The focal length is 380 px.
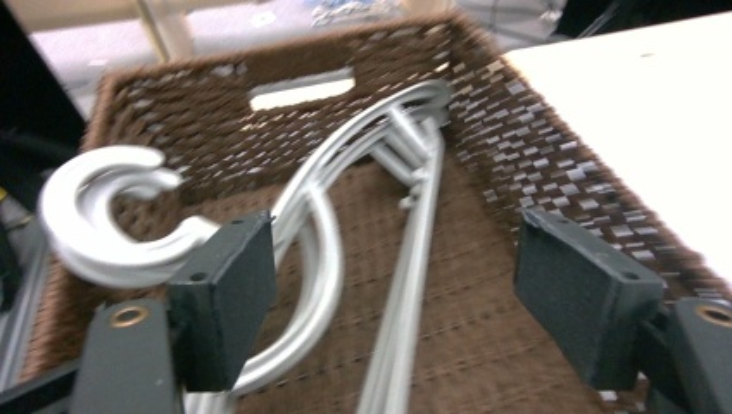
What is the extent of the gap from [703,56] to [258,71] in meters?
0.538

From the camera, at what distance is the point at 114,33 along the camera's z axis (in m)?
1.813

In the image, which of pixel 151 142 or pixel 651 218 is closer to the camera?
pixel 651 218

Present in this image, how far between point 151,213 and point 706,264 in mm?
296

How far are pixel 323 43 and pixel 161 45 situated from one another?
1360 mm

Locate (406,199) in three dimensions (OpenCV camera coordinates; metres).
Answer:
(0.034, -0.007, 0.315)

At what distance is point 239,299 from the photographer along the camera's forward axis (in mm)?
79

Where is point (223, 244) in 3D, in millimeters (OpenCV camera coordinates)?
(-32, 8, 83)

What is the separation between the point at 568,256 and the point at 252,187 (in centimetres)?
29.1

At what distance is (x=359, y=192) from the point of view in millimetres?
326

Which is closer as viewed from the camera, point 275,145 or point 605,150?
point 275,145

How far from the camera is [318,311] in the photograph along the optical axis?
0.204m

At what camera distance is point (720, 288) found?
13.9 centimetres

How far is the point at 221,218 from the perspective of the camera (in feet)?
1.016

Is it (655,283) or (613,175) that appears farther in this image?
(613,175)

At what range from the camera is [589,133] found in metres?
0.375

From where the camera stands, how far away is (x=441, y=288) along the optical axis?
0.879 ft
